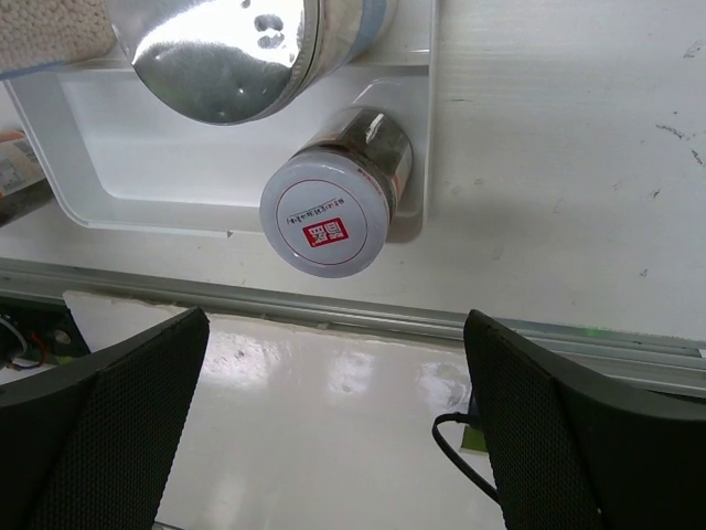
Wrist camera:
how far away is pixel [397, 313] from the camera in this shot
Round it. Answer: I'd estimate 35 cm.
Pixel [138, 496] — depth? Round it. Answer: I'd say 10 cm.
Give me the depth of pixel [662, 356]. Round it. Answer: The depth is 32 cm.
